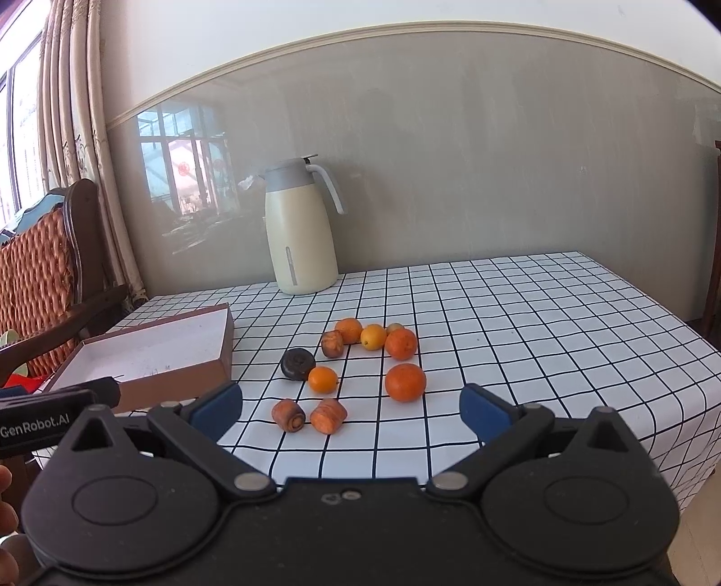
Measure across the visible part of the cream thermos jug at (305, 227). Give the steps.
Actual span ~ 26.9 cm
Opposite edges: (303, 158), (307, 293)
Span in pixels = sqrt((307 - 303)**2 + (293 - 158)**2) = 135 px
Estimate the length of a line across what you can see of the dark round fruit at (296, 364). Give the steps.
Actual span ~ 4.2 cm
Opposite edges: (288, 378), (305, 349)
Span in pixels = sqrt((305 - 288)**2 + (378 - 349)**2) = 34 px
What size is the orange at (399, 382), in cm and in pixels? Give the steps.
Actual span ~ 4.2 cm
Opposite edges: (385, 382), (426, 382)
Span in pixels = 426 - 385 = 41 px
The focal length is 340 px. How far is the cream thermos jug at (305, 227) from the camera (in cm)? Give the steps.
Depth = focal length * actual span / span in pixels = 340 * 26.9 / 135 = 67.7 cm
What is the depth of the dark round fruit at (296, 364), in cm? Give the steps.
Depth = focal length * actual span / span in pixels = 340 * 4.2 / 34 = 42.0 cm
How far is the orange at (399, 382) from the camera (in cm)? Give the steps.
Depth = focal length * actual span / span in pixels = 340 * 4.2 / 41 = 34.8 cm
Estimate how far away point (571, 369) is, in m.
0.324
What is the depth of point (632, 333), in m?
0.350
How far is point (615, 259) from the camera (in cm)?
68.1
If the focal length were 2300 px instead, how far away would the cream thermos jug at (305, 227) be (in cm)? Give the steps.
Depth = focal length * actual span / span in pixels = 2300 * 26.9 / 135 = 458.3 cm
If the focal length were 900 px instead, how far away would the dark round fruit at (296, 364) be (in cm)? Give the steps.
Depth = focal length * actual span / span in pixels = 900 * 4.2 / 34 = 111.2 cm
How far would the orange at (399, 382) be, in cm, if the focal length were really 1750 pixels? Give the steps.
Depth = focal length * actual span / span in pixels = 1750 * 4.2 / 41 = 179.3 cm
